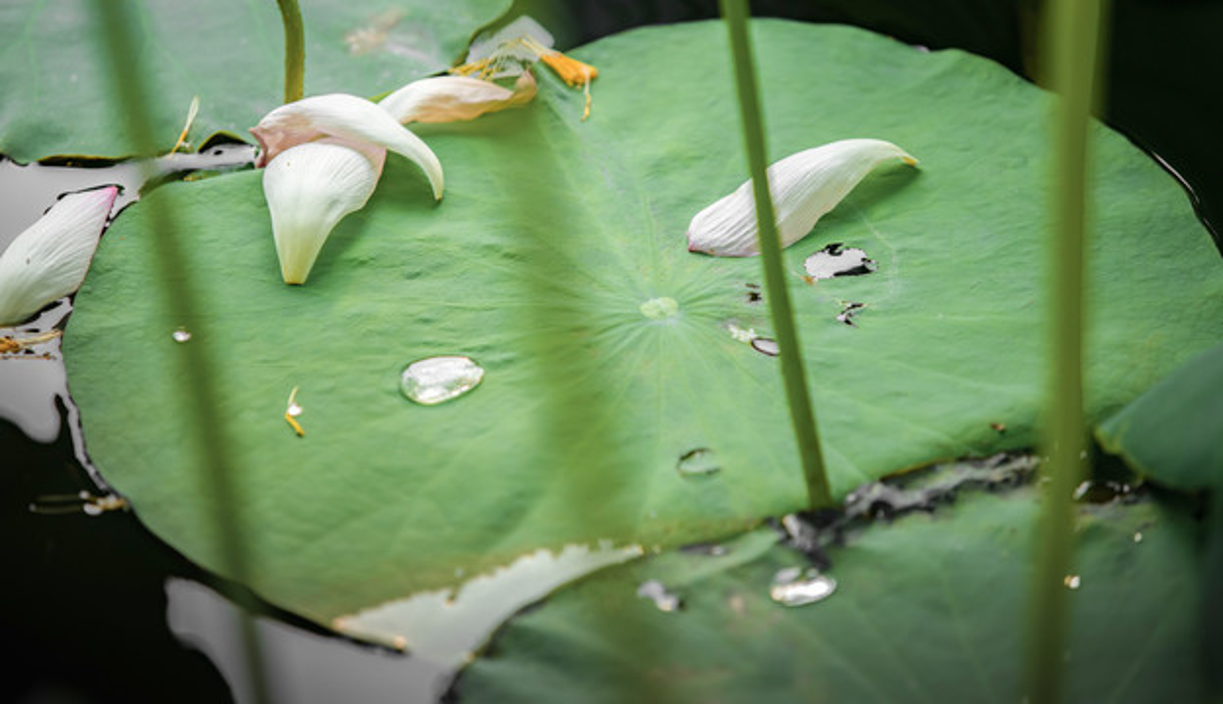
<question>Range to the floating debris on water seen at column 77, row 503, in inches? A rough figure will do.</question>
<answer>approximately 23 in</answer>
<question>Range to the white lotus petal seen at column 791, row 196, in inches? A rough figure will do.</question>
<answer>approximately 26 in</answer>
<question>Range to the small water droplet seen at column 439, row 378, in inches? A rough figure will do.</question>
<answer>approximately 24 in</answer>
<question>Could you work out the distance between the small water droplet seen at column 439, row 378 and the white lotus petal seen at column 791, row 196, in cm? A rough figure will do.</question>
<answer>approximately 17 cm</answer>
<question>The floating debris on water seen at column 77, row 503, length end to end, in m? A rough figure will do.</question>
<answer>approximately 0.03 m</answer>
